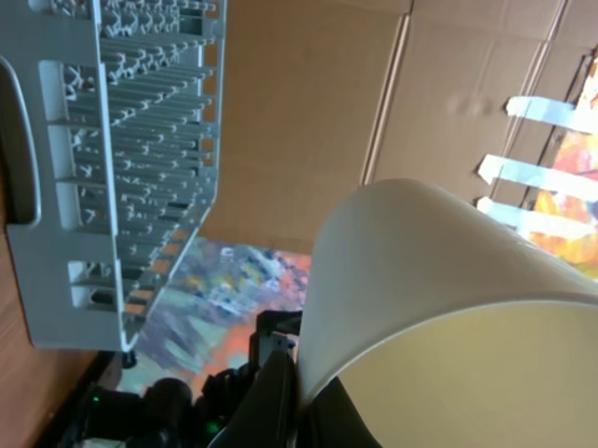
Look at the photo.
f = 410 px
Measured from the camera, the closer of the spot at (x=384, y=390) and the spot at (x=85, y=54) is the spot at (x=384, y=390).
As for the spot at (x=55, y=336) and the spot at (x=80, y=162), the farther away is the spot at (x=55, y=336).
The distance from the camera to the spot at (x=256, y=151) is 95.4 cm.
